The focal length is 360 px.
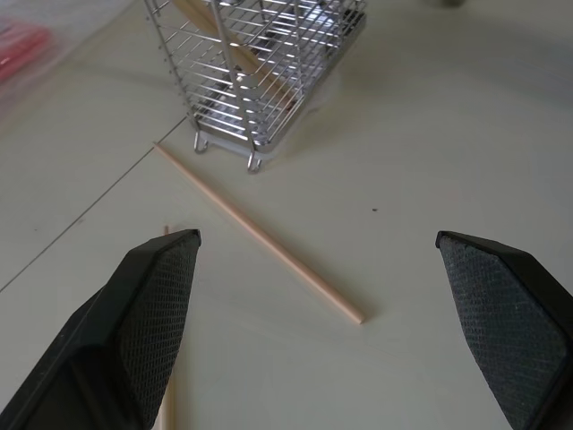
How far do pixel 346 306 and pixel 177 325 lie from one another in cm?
15.3

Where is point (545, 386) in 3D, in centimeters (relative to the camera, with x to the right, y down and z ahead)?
(4.5, 2.9, 6.0)

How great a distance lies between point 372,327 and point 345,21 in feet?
0.922

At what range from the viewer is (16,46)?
39.7 cm

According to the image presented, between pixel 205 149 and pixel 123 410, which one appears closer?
pixel 123 410

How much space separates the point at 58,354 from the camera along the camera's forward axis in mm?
57

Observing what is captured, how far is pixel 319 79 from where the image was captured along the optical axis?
0.319 meters

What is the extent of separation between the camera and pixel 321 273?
0.777 ft

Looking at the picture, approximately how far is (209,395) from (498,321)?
0.176 meters

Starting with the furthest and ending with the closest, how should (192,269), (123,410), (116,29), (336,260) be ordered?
(116,29) > (336,260) > (192,269) > (123,410)

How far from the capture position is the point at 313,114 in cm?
32.0

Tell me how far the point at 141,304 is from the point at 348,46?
348 millimetres

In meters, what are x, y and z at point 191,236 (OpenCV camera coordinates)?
(-0.025, 0.005, 0.095)

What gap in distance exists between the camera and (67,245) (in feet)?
0.899

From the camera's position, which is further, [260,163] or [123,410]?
[260,163]

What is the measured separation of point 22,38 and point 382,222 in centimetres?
45.4

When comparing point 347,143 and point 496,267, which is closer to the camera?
point 496,267

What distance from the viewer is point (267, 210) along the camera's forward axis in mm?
270

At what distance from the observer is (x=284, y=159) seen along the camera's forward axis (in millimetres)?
296

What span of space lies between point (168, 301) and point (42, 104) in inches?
15.69

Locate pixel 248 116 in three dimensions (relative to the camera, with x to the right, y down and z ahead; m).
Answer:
(-0.026, -0.070, 0.248)

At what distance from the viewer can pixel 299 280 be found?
23.5 cm

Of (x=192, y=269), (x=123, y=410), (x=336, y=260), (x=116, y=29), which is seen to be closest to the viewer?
(x=123, y=410)
